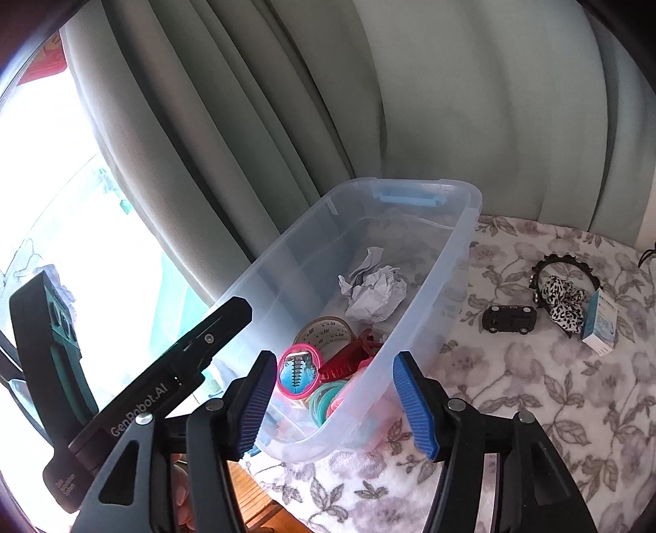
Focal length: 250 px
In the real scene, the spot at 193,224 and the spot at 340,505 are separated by 36.2 centimeters, point to point.
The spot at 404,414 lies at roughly 25.9 centimeters from the camera.
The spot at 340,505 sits 20.7 centimeters from the camera.
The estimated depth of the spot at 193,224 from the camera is 25.0 centimeters.
